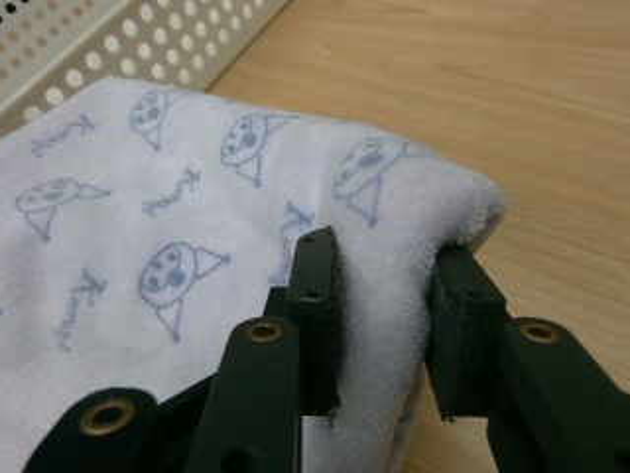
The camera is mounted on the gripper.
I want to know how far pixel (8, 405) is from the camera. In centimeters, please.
12.1 centimeters
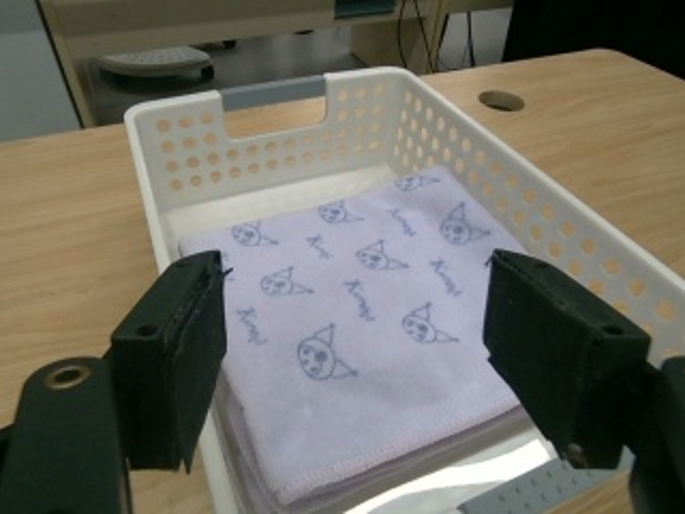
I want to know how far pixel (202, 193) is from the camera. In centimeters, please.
34.5 centimeters
